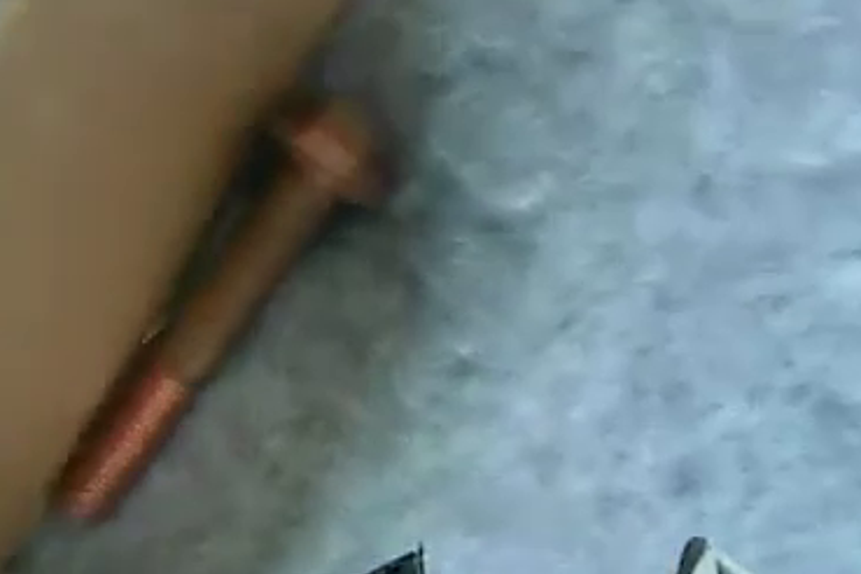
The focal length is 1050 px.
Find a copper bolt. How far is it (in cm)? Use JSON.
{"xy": [330, 143], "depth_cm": 13.5}
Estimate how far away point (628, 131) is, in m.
0.14
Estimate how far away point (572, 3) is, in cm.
14.1
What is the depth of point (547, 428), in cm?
14.2
